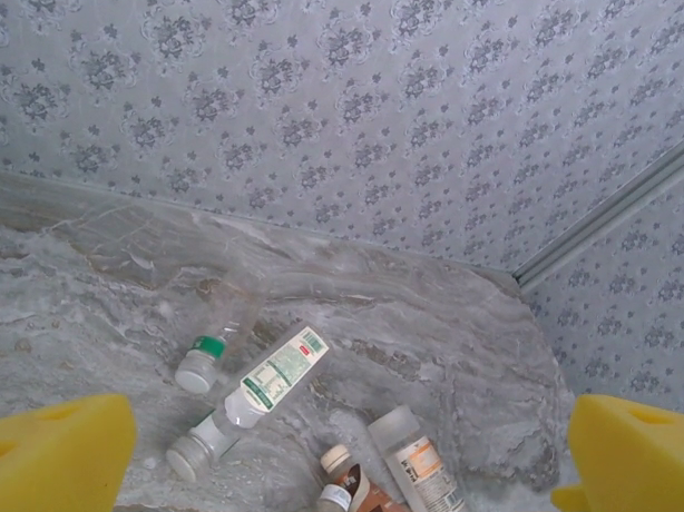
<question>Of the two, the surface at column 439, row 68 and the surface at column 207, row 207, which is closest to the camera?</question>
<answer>surface at column 439, row 68</answer>
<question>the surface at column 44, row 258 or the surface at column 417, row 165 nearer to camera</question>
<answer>surface at column 44, row 258</answer>
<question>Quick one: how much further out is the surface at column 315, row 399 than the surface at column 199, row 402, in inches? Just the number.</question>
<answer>2.8</answer>
